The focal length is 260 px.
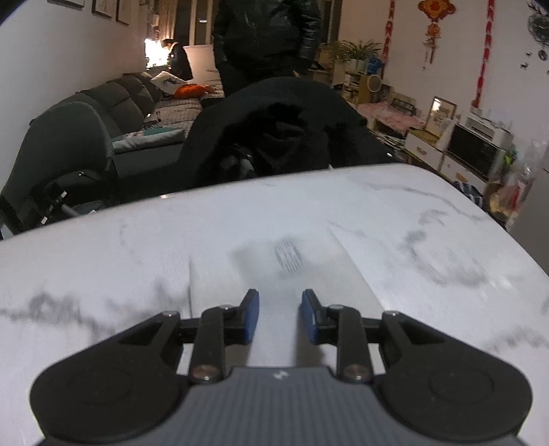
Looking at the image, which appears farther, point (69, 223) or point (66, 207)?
point (66, 207)

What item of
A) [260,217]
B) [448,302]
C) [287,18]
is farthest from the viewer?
[287,18]

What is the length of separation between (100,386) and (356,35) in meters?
4.019

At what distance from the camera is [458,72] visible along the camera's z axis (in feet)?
5.223

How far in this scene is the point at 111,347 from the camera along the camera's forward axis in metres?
0.059

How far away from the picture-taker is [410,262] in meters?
0.232

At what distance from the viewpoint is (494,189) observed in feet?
4.638

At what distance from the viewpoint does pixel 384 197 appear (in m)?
0.322

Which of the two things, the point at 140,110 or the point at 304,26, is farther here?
the point at 140,110

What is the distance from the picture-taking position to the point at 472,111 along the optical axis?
1.546 m

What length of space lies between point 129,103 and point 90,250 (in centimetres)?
187.4

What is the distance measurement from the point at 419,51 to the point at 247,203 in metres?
2.956

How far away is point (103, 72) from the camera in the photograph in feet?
4.538

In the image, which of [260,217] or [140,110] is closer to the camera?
[260,217]

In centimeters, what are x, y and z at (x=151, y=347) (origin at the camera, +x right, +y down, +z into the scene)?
(-3.9, 3.3, 6.5)

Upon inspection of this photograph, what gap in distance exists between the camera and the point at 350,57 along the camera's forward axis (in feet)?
8.812

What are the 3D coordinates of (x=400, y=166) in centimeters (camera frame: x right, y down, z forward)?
(21.5, -12.7, 41.2)

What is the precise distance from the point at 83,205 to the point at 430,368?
0.997m

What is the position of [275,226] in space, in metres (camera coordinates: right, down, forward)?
(-0.006, -0.011, 0.257)

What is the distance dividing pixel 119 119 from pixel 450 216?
1.743 metres

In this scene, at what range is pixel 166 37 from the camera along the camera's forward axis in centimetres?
297.4

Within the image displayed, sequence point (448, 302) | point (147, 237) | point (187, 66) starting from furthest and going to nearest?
point (187, 66) → point (147, 237) → point (448, 302)

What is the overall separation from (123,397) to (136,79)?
2798mm
